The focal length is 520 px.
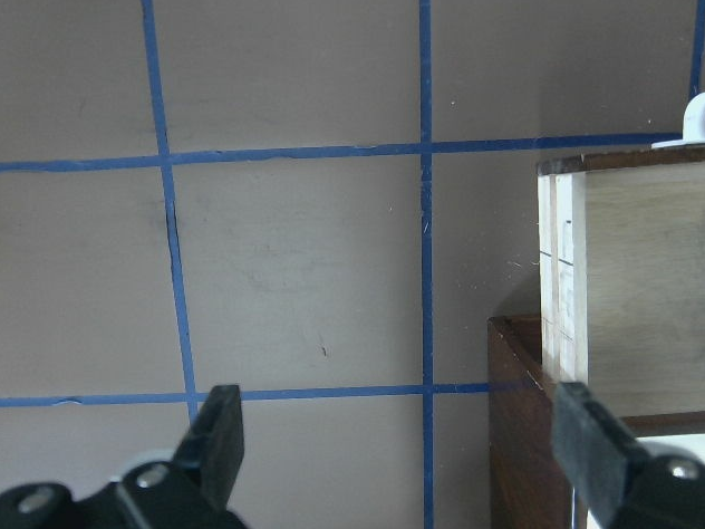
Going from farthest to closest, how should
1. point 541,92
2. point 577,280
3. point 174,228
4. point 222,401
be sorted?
1. point 174,228
2. point 541,92
3. point 577,280
4. point 222,401

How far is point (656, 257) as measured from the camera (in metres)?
0.362

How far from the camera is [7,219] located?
1.618ft

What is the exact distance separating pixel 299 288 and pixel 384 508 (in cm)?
25.4

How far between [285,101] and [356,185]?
3.87 inches

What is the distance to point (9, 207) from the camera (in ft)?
1.610

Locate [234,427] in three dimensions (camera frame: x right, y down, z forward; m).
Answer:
(-0.031, 0.043, 0.137)

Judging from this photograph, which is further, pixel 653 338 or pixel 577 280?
pixel 653 338

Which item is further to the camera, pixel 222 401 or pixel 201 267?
pixel 201 267

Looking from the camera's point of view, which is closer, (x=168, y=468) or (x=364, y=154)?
(x=168, y=468)

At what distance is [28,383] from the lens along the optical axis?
0.529m

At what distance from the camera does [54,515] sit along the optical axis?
9.0cm

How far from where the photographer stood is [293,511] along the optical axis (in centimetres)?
55.4

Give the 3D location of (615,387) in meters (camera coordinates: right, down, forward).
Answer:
(0.192, 0.090, 0.378)

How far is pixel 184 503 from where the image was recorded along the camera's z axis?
0.087m

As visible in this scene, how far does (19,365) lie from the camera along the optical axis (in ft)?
1.723

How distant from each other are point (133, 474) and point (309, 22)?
0.432 meters

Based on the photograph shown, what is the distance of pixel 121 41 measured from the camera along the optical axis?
0.458 metres

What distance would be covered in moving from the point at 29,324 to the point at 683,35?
662 millimetres

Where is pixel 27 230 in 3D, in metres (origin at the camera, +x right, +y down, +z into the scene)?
(-0.307, -0.032, 0.495)

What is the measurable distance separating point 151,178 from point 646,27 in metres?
0.460

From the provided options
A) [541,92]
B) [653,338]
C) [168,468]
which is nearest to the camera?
[168,468]

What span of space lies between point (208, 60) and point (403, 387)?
35.6 cm
